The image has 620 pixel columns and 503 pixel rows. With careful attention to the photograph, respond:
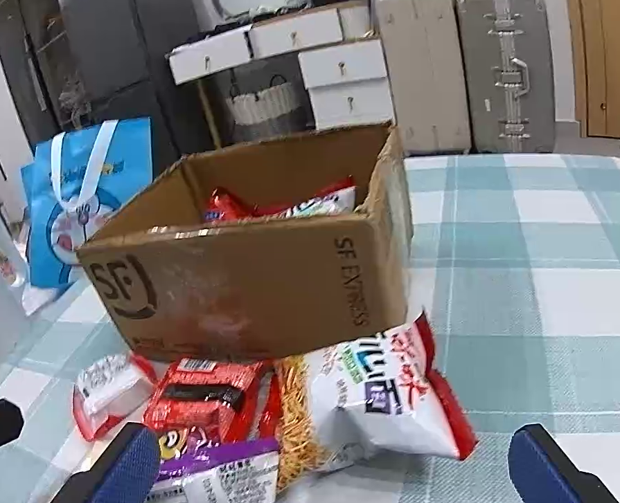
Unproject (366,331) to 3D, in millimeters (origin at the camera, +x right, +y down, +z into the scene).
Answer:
(29, 40, 213)

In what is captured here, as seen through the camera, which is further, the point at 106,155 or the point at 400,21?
the point at 400,21

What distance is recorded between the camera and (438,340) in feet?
0.812

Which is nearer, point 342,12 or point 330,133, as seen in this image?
point 330,133

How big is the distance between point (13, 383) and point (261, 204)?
291mm

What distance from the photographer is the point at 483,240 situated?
33.3cm

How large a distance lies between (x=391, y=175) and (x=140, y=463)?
198 mm

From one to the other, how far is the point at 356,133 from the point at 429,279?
122 mm

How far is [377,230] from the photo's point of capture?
0.603ft

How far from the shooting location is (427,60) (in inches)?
58.70

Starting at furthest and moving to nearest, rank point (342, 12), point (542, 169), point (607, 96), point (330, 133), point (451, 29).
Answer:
1. point (607, 96)
2. point (342, 12)
3. point (451, 29)
4. point (542, 169)
5. point (330, 133)

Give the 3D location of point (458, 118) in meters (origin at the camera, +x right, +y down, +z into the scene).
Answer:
(0.580, -0.545, 1.572)

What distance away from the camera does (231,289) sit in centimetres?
22.4

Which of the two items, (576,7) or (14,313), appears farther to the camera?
(576,7)

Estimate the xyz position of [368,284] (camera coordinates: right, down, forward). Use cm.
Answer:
(2.7, 1.5, 19.6)

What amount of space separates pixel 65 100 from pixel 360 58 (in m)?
1.790

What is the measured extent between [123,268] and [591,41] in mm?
2221

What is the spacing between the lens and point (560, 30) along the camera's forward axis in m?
1.588

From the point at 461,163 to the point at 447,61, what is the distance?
1.211 m

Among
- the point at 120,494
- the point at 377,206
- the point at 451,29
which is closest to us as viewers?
the point at 120,494

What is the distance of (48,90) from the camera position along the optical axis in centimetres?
215.5

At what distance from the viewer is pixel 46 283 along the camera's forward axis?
607 millimetres

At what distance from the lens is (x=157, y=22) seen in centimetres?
181.4
